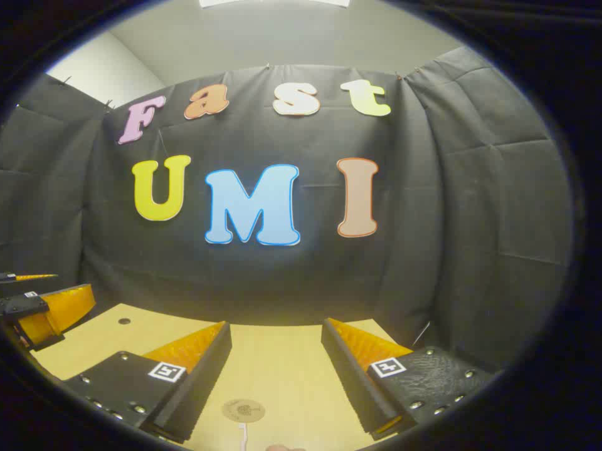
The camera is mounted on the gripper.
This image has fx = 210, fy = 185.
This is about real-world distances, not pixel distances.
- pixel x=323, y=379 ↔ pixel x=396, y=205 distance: 0.73 metres
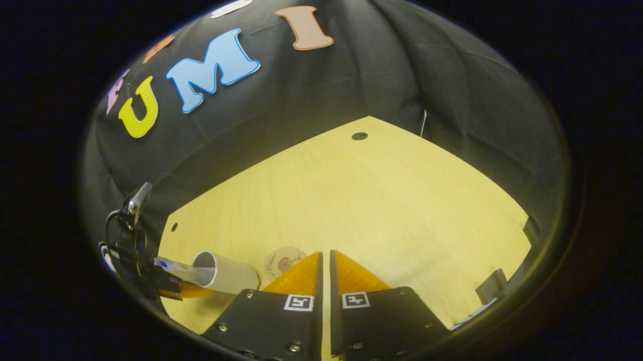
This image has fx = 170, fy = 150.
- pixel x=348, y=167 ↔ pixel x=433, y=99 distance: 0.48 metres
